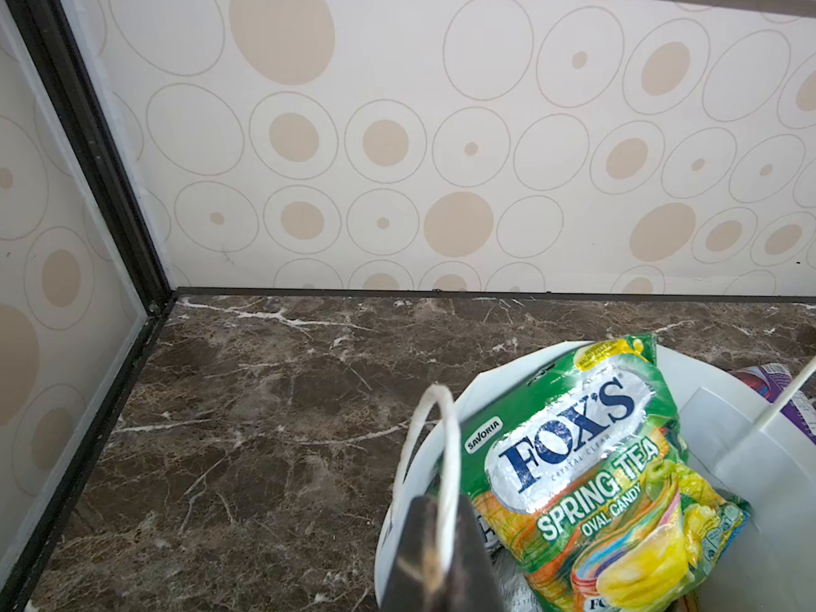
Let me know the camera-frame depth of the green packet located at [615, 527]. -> ~20.3 cm
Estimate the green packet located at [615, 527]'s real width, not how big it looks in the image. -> ~10.3 cm
